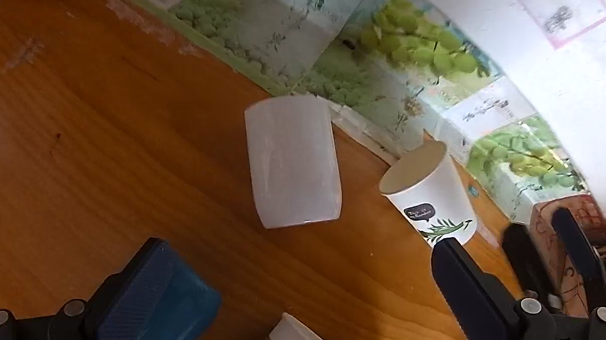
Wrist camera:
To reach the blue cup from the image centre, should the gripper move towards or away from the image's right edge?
Away from.
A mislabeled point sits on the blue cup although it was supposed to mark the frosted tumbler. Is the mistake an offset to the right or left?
Left.
